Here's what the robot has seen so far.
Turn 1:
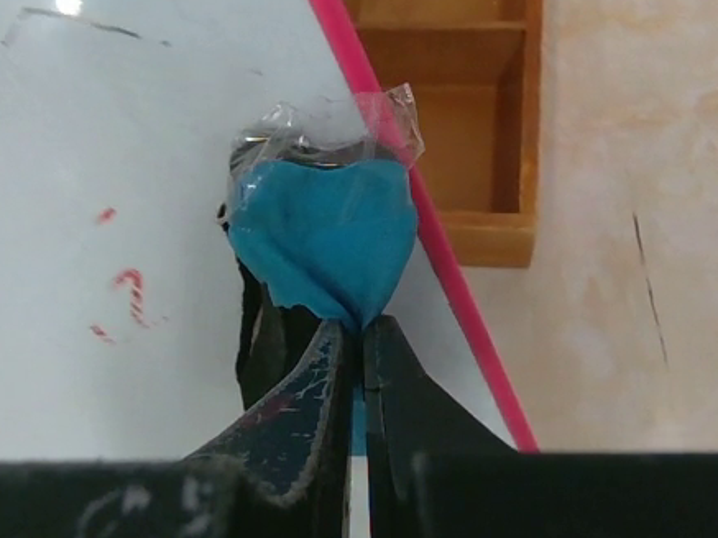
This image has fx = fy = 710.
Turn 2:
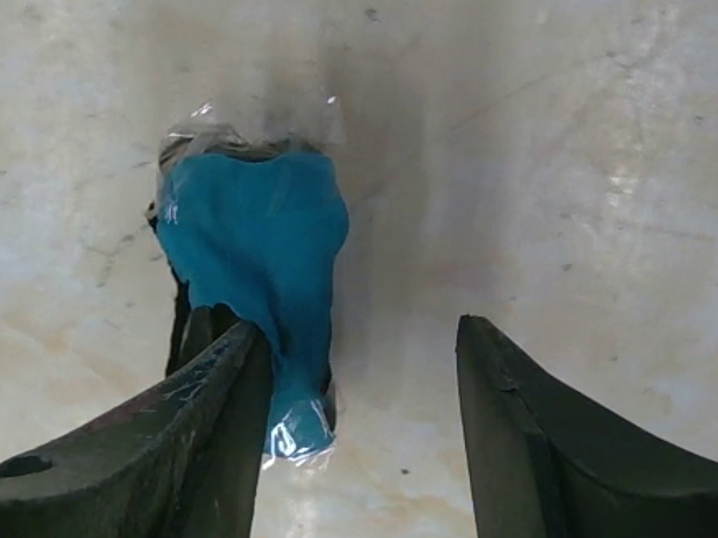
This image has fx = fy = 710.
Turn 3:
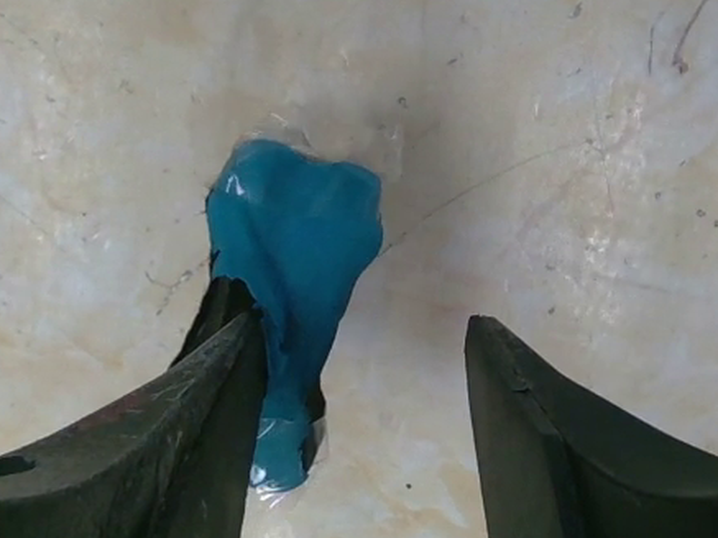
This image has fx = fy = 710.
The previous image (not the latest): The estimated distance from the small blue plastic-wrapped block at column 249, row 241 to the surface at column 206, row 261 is 0.9 cm.
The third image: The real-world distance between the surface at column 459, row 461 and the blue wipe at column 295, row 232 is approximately 11.0 cm.
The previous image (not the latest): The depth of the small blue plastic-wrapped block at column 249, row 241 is 14.2 cm.
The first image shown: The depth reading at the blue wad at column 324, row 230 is 13.2 cm.
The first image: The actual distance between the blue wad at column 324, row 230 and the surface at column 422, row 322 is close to 4.0 cm.
